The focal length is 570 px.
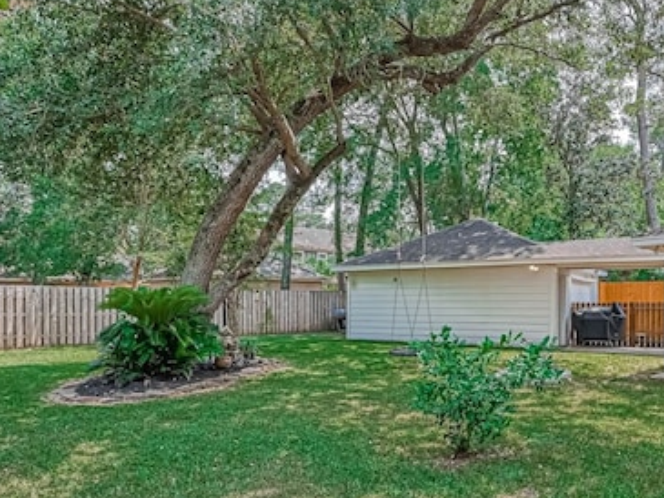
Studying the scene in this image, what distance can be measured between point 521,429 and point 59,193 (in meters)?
11.5

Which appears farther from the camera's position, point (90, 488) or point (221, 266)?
point (221, 266)

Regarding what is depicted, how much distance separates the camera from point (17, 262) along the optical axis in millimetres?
17794

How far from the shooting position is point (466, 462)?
4296 millimetres

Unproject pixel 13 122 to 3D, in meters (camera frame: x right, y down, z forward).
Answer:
(-4.03, -1.57, 7.74)

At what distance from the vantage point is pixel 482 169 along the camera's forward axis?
879 inches

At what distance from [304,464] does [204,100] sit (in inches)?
192

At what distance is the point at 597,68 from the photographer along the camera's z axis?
13987 millimetres

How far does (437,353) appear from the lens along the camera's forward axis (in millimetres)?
4455

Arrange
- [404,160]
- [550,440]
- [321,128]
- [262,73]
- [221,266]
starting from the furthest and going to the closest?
1. [404,160]
2. [221,266]
3. [321,128]
4. [262,73]
5. [550,440]

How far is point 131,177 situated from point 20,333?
5.94 metres

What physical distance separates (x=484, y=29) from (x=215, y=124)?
4772 mm

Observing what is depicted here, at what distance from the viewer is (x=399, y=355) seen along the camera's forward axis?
11879 mm

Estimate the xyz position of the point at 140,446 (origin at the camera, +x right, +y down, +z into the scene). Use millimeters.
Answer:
(-1680, 1760, 5011)

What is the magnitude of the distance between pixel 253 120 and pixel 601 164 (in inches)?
581

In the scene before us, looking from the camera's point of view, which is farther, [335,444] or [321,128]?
[321,128]

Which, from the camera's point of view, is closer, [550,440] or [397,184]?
[550,440]

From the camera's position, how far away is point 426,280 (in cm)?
1544

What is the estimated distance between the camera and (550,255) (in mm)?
13191

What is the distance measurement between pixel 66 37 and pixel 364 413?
6.49m

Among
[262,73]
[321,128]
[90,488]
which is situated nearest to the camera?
[90,488]

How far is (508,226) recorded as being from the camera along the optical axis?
22.5m

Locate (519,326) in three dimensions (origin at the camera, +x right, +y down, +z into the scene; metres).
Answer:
(4.77, 1.98, 13.94)
